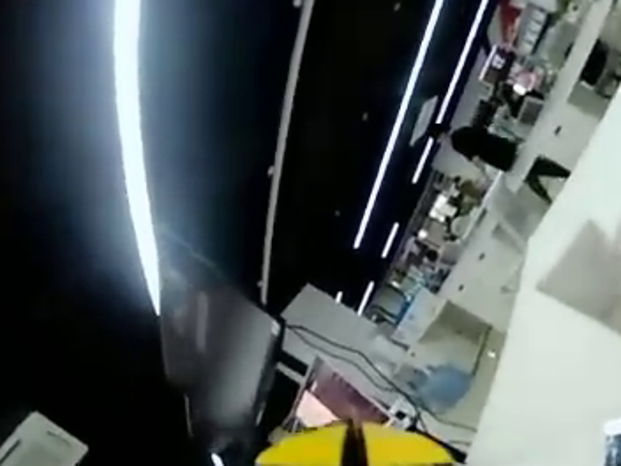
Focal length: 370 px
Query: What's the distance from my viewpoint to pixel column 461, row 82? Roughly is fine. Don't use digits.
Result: five hundred eight centimetres
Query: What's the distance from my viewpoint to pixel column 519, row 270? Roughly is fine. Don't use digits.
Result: one hundred seventy-seven centimetres
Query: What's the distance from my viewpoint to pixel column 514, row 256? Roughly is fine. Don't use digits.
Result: two hundred thirty-three centimetres
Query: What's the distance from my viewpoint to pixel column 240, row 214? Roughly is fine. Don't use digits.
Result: three hundred forty-two centimetres
